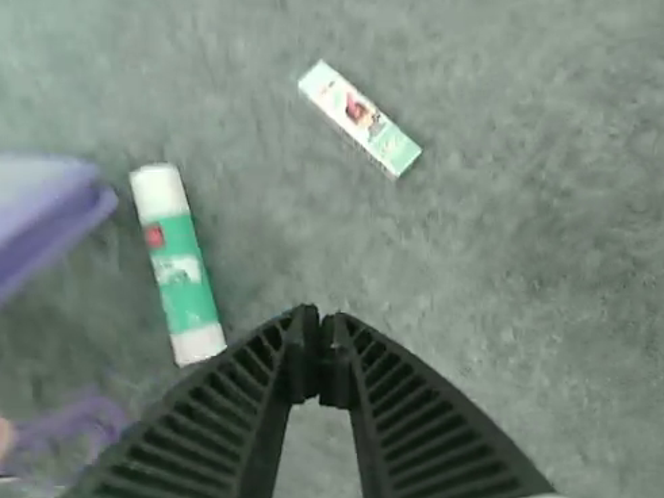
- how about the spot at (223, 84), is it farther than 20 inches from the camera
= No.
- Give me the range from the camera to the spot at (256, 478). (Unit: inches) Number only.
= 3.7
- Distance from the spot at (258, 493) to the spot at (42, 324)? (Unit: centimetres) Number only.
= 20.6
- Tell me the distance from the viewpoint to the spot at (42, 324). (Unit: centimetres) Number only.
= 26.9
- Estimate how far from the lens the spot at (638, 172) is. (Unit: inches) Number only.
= 10.7
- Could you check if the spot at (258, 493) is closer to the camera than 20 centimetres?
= Yes.
